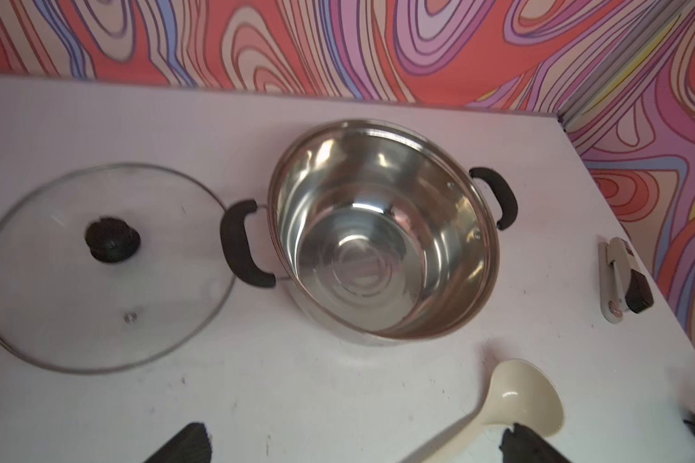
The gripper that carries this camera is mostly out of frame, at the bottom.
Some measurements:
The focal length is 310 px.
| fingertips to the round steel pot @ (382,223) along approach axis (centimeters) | 38 |
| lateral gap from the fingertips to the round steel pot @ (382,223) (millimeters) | right: 37 |
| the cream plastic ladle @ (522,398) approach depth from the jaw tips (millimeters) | 237 |
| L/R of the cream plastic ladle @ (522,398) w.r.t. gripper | right |
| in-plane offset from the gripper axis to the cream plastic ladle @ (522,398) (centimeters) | right: 22 / down: 25 |
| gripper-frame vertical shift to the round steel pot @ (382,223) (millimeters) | down: 64 |
